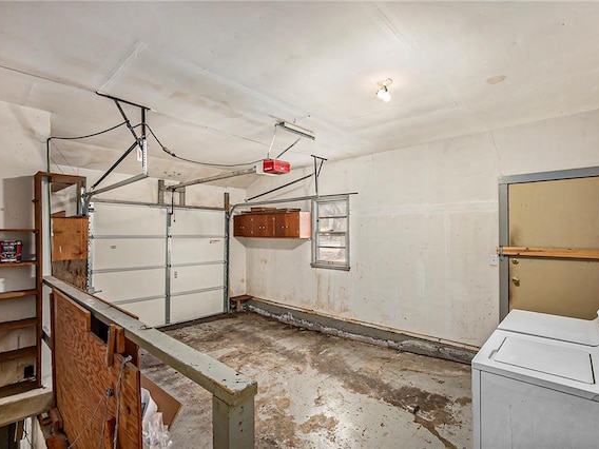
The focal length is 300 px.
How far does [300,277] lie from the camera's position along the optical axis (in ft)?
18.9

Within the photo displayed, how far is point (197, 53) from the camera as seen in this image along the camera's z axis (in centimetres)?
205

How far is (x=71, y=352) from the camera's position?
6.91ft

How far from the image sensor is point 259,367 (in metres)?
3.86

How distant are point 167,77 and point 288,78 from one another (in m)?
0.93

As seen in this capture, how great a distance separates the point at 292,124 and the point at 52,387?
339 cm

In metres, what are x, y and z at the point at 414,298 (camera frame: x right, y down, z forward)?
(1.62, 1.04, 4.16)

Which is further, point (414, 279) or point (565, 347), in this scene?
point (414, 279)

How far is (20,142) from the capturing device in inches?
117

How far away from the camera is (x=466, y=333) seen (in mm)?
3712

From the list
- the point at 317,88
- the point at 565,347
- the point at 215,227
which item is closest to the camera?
the point at 565,347

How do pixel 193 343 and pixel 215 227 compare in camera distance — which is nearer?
pixel 193 343

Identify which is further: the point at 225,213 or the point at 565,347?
the point at 225,213

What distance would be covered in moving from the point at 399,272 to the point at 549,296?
1.72 meters

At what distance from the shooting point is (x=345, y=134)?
375 cm

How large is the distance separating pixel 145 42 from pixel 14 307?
2730 mm

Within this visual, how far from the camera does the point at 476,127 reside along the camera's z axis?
11.3ft

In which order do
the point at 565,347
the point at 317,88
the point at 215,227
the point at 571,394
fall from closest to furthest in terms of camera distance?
the point at 571,394 < the point at 565,347 < the point at 317,88 < the point at 215,227

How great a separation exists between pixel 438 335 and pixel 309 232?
2.65 metres

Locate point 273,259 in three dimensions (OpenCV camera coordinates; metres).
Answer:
(-0.53, 0.73, 6.30)

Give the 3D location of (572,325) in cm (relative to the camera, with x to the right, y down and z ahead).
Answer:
(210, 77, 225)

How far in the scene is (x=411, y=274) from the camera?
13.8ft

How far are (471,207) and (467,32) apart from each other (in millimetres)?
2403
